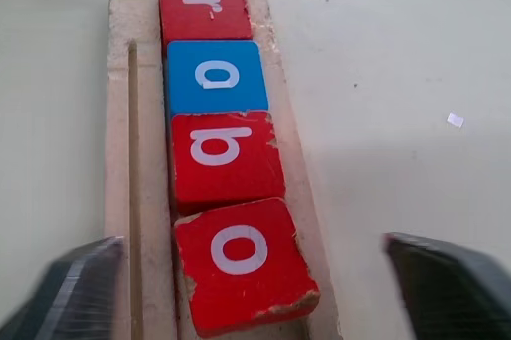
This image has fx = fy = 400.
How should the blue block at pixel [226, 68] be displaced, using the camera's left/right, up/down and forward/back directions, so that it sits where the red tile at pixel [248, 278] is?
0.3 cm to the right, 6.2 cm down, 3.1 cm back
Would the red tile turn out too wide for fingers spreading to 1 cm? Return a boolean.
true
